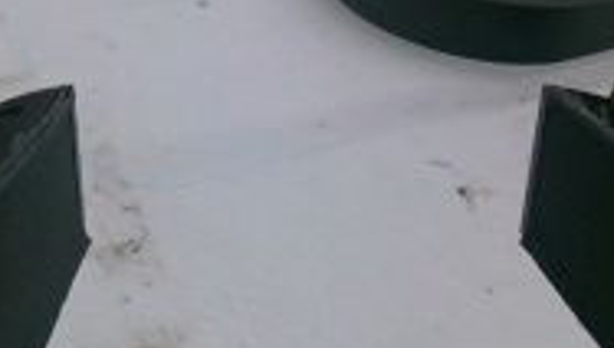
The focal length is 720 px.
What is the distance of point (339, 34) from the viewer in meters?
0.331

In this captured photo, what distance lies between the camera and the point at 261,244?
0.727 feet

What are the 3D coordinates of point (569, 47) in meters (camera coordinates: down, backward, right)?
(-0.059, -0.340, 0.121)

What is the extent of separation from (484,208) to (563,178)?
15.4 centimetres

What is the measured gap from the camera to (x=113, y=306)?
0.194 metres

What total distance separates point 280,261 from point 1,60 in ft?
0.475

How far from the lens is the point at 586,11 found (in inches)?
12.90

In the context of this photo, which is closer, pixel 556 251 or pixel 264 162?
pixel 556 251

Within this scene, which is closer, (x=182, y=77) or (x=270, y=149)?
(x=270, y=149)

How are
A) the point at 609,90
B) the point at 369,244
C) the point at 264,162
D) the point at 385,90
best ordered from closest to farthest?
1. the point at 369,244
2. the point at 264,162
3. the point at 385,90
4. the point at 609,90

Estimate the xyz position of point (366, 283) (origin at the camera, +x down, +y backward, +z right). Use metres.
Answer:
(0.032, -0.217, 0.017)

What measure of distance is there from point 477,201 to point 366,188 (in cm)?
3.9

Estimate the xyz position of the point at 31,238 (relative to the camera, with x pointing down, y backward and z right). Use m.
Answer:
(0.008, -0.083, -0.033)

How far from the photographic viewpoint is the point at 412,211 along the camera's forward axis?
245mm

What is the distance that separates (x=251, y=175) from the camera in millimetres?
246

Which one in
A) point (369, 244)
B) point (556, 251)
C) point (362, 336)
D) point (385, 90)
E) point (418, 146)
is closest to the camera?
point (556, 251)

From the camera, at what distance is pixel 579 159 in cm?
9.7

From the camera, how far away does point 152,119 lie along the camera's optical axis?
260mm

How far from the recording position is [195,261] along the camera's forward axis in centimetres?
21.2

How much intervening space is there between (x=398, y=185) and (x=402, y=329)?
0.063 meters

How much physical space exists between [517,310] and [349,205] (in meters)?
0.061

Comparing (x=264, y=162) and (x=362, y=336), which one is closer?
(x=362, y=336)
